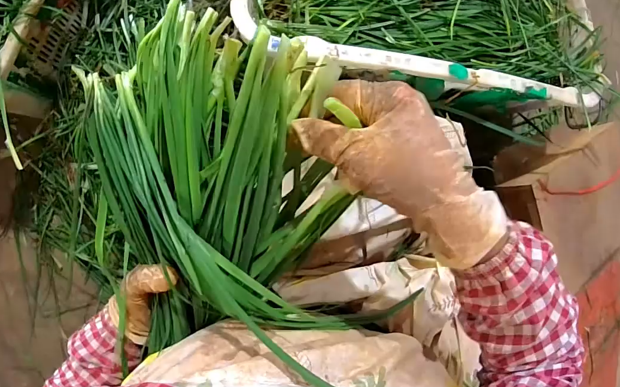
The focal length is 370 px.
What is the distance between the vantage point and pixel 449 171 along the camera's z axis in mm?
196

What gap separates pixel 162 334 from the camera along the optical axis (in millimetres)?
291

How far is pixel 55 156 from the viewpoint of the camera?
0.65 m

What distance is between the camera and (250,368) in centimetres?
22.0

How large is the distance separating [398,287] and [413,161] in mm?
224

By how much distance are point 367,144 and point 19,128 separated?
2.557ft

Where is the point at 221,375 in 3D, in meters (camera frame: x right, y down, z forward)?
(-0.053, 0.121, 0.216)

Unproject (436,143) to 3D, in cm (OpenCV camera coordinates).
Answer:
(7.2, -2.7, 19.9)

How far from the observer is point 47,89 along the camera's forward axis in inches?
21.99

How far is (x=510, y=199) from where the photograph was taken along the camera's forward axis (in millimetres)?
632

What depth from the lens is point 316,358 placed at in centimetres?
23.3

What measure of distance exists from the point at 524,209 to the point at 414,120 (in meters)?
0.55

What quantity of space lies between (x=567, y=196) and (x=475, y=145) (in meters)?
0.24

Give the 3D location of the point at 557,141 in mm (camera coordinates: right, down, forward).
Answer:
(589, -105, 713)

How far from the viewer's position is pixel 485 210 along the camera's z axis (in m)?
0.20

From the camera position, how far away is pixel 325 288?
1.241 feet
